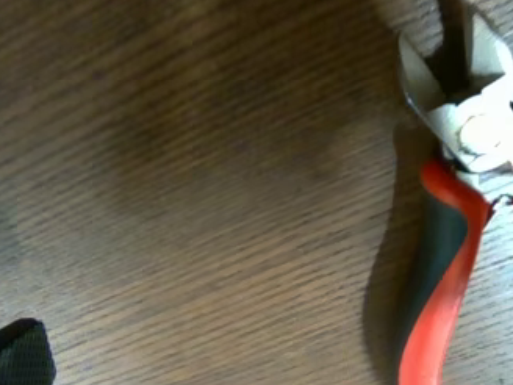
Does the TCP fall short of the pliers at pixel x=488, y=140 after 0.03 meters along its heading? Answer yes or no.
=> No
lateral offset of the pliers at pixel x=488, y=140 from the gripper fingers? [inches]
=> 1.4 inches right
